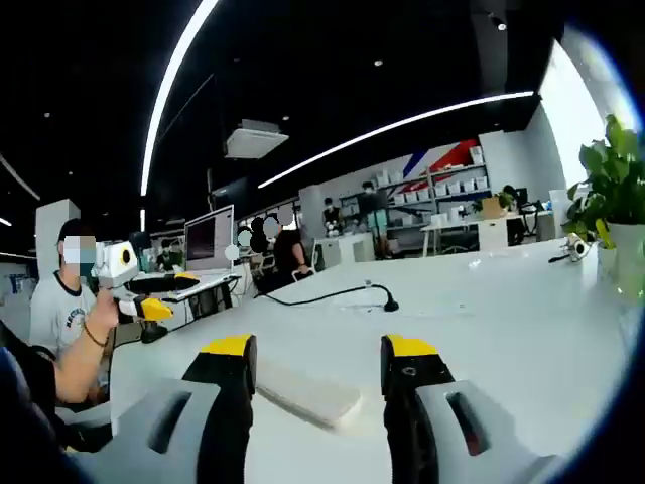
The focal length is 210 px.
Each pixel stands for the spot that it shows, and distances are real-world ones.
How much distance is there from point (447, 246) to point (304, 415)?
4.20m

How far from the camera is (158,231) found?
418.9 cm

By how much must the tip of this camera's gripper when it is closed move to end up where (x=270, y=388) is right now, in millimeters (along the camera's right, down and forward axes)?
(-85, 162, 126)

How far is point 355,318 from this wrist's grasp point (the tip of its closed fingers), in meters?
0.37

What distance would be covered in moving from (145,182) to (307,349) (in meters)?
4.42

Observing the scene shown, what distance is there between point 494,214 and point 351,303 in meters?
2.52

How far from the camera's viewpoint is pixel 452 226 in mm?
2397

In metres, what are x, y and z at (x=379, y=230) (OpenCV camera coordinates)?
(1.151, -0.219, 4.025)

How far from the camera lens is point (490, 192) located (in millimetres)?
3423

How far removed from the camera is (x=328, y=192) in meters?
6.23

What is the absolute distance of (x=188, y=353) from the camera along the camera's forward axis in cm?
36.8

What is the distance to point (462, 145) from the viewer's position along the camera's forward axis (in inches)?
150.15

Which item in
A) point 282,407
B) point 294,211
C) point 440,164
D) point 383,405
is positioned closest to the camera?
point 383,405

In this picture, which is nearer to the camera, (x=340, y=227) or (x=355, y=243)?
(x=355, y=243)

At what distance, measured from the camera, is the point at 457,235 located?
3.44 meters

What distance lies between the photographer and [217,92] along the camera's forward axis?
1.95 metres

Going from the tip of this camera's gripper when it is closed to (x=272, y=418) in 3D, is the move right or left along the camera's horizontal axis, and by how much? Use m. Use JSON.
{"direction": "left", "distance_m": 0.070}

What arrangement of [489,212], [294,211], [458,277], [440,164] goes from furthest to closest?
[294,211] > [440,164] > [489,212] > [458,277]

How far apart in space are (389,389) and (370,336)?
1.088ft

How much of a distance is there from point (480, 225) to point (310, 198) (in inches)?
186.20

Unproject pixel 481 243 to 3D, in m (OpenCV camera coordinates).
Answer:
(1.947, 0.023, 2.034)

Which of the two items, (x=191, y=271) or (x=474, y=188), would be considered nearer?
(x=191, y=271)

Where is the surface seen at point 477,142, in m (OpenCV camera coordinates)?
(3.648, -2.302, 3.540)

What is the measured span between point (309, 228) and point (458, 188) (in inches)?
160.76

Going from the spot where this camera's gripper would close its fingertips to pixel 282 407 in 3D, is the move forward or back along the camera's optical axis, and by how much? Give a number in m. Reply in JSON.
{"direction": "forward", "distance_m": 0.083}

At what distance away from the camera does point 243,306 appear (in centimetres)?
70.2

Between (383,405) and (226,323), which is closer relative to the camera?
(383,405)
